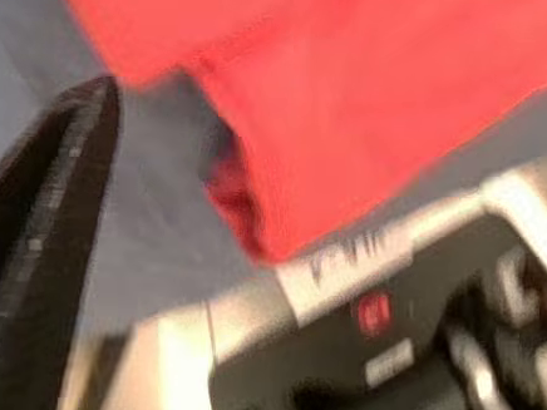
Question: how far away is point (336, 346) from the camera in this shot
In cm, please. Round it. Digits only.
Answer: 62

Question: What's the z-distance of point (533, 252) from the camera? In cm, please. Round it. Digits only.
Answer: 65

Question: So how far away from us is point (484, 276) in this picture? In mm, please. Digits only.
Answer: 661

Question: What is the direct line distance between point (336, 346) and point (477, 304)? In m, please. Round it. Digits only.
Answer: 0.13

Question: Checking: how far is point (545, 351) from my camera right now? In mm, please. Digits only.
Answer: 714

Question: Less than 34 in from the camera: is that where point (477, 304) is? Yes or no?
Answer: Yes

